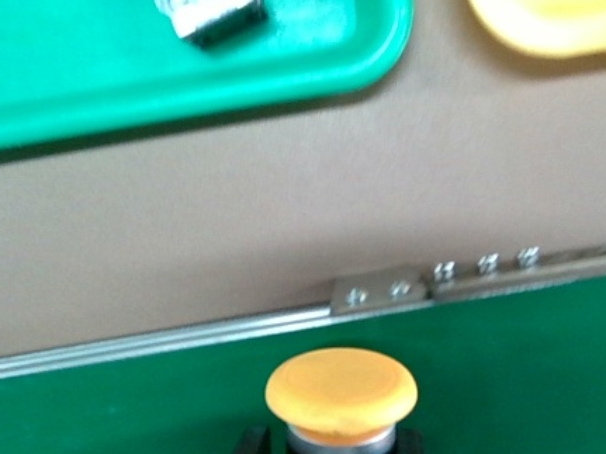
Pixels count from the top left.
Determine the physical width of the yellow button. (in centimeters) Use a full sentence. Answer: Side to side, the width of the yellow button is about 4 cm.
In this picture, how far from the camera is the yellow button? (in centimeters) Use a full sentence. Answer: Along the camera's viewing axis, the yellow button is 14 cm out.
